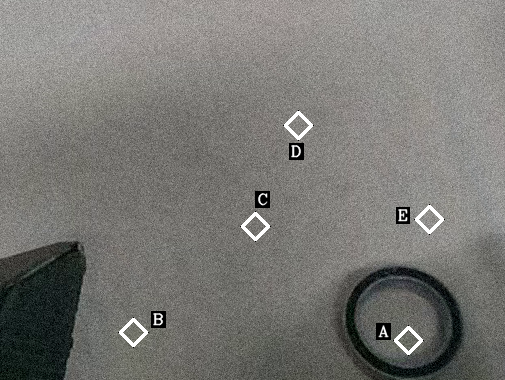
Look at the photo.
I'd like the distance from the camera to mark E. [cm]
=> 11.7 centimetres
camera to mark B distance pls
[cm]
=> 10.5 centimetres
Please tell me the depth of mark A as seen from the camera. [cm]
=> 10.5 centimetres
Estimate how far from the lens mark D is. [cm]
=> 12.8 centimetres
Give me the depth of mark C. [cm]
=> 11.6 centimetres
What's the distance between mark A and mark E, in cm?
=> 2.4 centimetres
